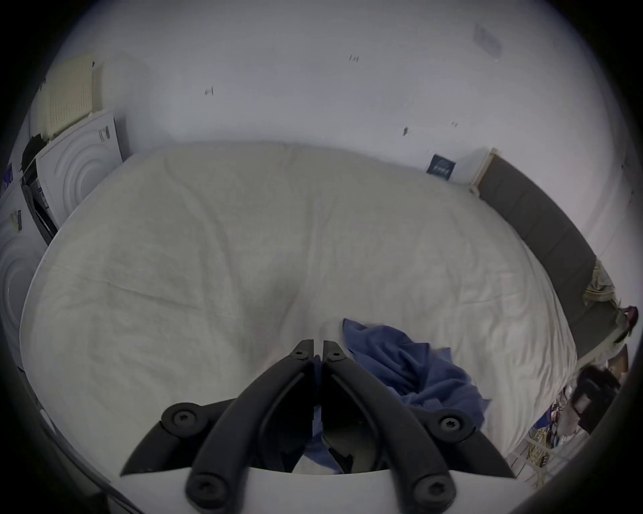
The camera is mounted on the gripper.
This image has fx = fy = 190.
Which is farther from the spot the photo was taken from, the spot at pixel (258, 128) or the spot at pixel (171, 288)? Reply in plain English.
Of the pair the spot at pixel (258, 128) and the spot at pixel (171, 288), the one farther out is the spot at pixel (258, 128).
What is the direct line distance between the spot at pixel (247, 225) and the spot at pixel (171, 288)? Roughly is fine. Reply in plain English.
The distance of the spot at pixel (247, 225) from the spot at pixel (171, 288) is about 0.18 meters.
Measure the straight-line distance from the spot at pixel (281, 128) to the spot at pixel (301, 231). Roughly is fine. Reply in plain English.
From the spot at pixel (281, 128) to the spot at pixel (301, 231) it is 0.71 meters.
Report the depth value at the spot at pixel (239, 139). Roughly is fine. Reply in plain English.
The spot at pixel (239, 139) has a depth from the camera of 0.78 meters.
